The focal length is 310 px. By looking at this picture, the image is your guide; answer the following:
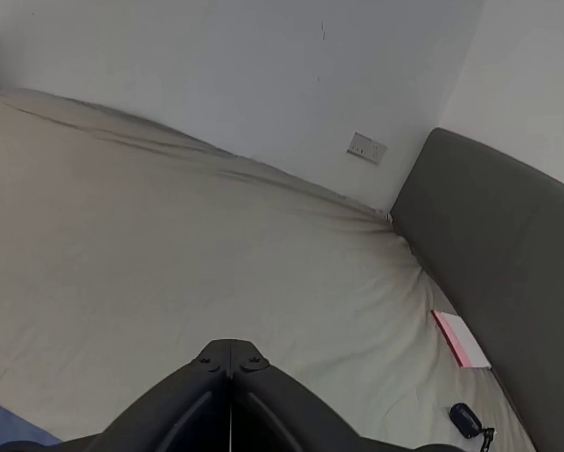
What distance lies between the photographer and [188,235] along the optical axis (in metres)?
0.648

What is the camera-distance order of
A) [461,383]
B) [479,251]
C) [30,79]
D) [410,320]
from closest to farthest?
[461,383] → [410,320] → [479,251] → [30,79]

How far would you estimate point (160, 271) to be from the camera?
0.513m

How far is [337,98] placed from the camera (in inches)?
49.37

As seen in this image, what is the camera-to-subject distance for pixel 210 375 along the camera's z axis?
0.083m

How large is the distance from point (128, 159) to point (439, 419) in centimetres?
103.4

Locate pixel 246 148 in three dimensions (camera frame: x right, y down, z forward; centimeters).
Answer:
(-15.2, -34.8, 132.7)

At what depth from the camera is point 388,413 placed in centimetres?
44.1

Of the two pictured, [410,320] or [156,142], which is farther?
[156,142]

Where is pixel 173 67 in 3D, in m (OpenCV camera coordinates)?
(-0.448, -0.679, 1.131)

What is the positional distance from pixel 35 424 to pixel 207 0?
4.619ft

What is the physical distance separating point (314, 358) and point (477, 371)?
0.505 meters

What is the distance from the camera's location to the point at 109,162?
0.777 metres

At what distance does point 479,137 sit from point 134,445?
1.366 m

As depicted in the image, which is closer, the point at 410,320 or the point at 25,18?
the point at 410,320

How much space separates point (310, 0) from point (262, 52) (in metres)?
0.309

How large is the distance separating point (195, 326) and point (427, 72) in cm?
141.5

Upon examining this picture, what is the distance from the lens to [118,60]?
1.079m

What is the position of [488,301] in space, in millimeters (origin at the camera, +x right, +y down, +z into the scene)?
(616, 223, 766)

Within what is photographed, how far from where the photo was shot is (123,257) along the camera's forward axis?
49.4cm

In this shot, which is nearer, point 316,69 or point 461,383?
point 461,383

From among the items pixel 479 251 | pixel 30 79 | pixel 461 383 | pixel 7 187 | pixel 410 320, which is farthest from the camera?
pixel 30 79

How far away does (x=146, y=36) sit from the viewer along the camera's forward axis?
1.050 m
